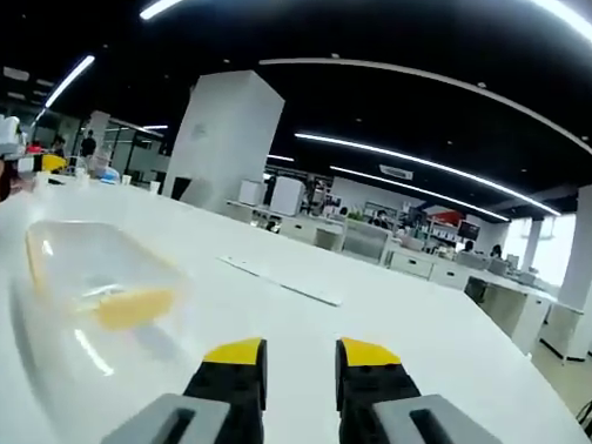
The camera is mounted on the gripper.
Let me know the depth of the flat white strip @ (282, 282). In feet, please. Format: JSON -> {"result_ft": 1.6}
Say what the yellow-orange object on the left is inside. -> The yellow-orange object is in a clear plastic container.
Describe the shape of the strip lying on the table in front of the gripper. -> It is long, thin and straight.
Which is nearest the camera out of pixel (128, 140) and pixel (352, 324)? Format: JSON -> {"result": "pixel (352, 324)"}
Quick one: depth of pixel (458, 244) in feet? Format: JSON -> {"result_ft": 13.9}
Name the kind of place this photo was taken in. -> An open-plan office or lab
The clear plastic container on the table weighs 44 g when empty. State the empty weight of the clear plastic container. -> 44 g
